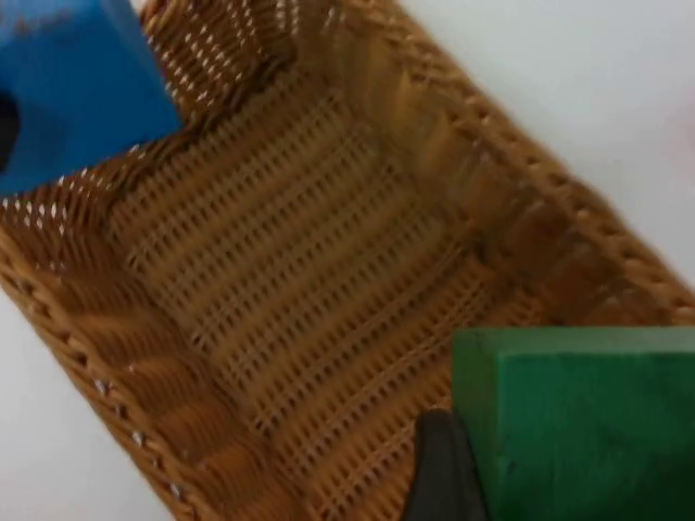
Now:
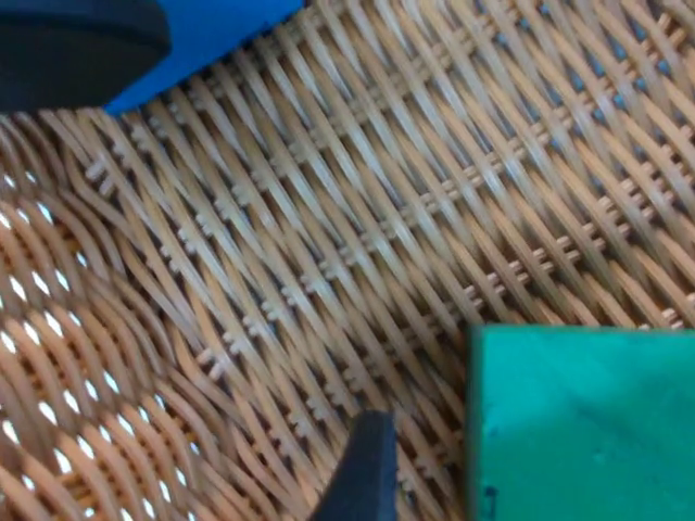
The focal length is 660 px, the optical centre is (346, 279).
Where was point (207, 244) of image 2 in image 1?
[253, 365]
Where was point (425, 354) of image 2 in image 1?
[364, 407]
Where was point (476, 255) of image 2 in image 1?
[383, 356]
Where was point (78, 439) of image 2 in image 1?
[210, 456]
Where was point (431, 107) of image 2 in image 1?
[354, 289]
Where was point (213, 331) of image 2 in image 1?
[259, 408]
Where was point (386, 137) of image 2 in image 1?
[334, 304]
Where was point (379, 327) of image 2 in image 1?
[341, 396]
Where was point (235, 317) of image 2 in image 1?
[270, 400]
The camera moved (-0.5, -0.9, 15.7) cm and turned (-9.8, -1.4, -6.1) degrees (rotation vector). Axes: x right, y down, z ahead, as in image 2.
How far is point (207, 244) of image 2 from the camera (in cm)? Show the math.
Match in image 1: (253, 365)
Lens distortion: small
With the camera's turn undone = (253, 365) rotated by (9.8, 1.4, 6.1) degrees = (267, 242)
Parallax in x = 267 - 207 = 60 px
Pixels from centre = 267 - 346 = -79 px
Depth = (focal length × move right - pixels from centre × move ahead) / parallax = (660 × (-0.5) - (-79) × 15.7) / 60 = (-330 - (-1240.3)) / 60 = 910.3 / 60 = 15.2 cm
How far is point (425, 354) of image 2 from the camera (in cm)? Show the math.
Match in image 1: (364, 407)
Lens distortion: small
With the camera's turn undone = (364, 407) rotated by (9.8, 1.4, 6.1) degrees = (372, 295)
Parallax in y = 295 - 354 = -59 px
Pixels from centre = 295 - 279 = 16 px
Depth = (focal length × move down - pixels from centre × move ahead) / parallax = (660 × (-0.9) - 16 × 15.7) / (-59) = (-594 - 251.2) / (-59) = -845.2 / (-59) = 14.3 cm
